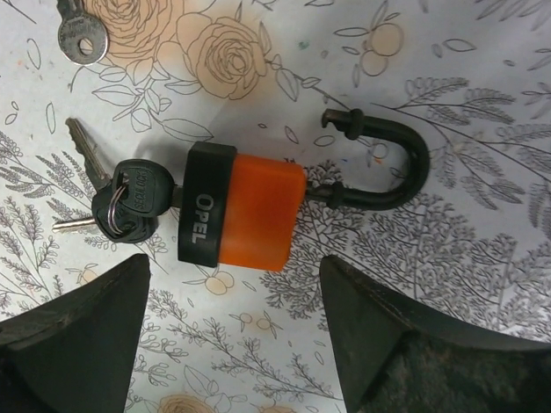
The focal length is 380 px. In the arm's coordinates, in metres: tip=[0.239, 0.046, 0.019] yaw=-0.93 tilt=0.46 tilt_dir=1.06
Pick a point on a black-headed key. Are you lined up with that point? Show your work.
Black-headed key: at (146, 177)
Where the gripper would land: (234, 261)
Gap right in the image ≈ -0.033 m
Gap up in the image ≈ 0.032 m
Image right, in the arm's axes = (cos(yaw), sin(yaw)) = (cos(-0.93), sin(-0.93)) = (0.598, -0.802)
Image up, in the arm's axes = (-sin(yaw), cos(yaw)) = (0.802, 0.598)
Move = gap right · image right + gap up · image up = -0.033 · (0.598, -0.802) + 0.032 · (0.802, 0.598) = (0.006, 0.046) m
New position = tip + move = (0.239, 0.046) + (0.006, 0.046) = (0.245, 0.092) m
Length of the move = √(0.006² + 0.046²) = 0.046 m
Lined up (within 0.02 m)? 0.046 ≥ 0.02, so no
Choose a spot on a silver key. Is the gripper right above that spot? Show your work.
Silver key: at (81, 26)
Where the gripper would land: (234, 261)
Gap right in the image ≈ -0.060 m
Gap up in the image ≈ 0.083 m
Image right, in the arm's axes = (cos(yaw), sin(yaw)) = (cos(-0.93), sin(-0.93)) = (0.598, -0.802)
Image up, in the arm's axes = (-sin(yaw), cos(yaw)) = (0.802, 0.598)
Move = gap right · image right + gap up · image up = -0.060 · (0.598, -0.802) + 0.083 · (0.802, 0.598) = (0.031, 0.098) m
New position = tip + move = (0.239, 0.046) + (0.031, 0.098) = (0.270, 0.144) m
Length of the move = √(0.031² + 0.098²) = 0.103 m
Lined up (within 0.02 m)? 0.103 ≥ 0.02, so no
